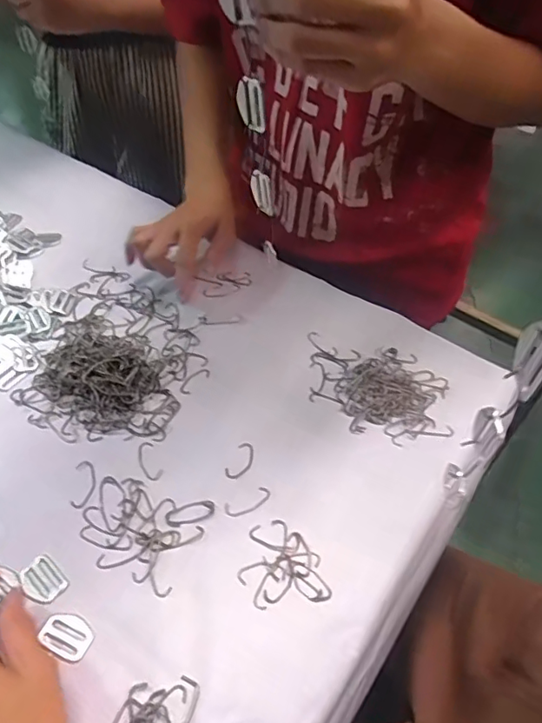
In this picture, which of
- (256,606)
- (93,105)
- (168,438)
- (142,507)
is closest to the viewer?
(256,606)

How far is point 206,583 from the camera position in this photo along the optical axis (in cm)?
36.6

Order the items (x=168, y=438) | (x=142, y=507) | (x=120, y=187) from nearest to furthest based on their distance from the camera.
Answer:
(x=142, y=507) < (x=168, y=438) < (x=120, y=187)

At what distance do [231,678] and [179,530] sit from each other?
0.341 feet

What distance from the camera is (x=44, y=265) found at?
1.898 ft

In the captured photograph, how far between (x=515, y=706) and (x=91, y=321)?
488mm

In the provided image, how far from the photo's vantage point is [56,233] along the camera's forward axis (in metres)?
0.618

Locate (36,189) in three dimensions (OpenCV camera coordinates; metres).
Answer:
(-0.305, -0.225, 0.685)

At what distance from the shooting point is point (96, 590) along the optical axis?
36.0cm

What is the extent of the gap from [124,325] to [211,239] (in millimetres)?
127

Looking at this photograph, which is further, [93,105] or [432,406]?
[93,105]

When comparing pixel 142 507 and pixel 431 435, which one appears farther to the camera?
pixel 431 435

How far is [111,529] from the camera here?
38.9cm

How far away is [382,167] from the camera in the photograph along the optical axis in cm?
50.0

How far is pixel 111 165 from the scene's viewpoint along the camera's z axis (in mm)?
874

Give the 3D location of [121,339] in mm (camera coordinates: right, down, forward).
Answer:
(-146, -22, 510)

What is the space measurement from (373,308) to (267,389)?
0.497ft

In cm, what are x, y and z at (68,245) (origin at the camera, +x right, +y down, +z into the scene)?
(-23.3, -13.3, 60.3)

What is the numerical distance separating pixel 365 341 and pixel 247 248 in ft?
0.614

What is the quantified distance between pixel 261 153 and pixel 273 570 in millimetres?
438

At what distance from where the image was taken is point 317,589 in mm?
365

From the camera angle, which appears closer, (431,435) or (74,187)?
(431,435)

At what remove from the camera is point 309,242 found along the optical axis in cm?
58.2
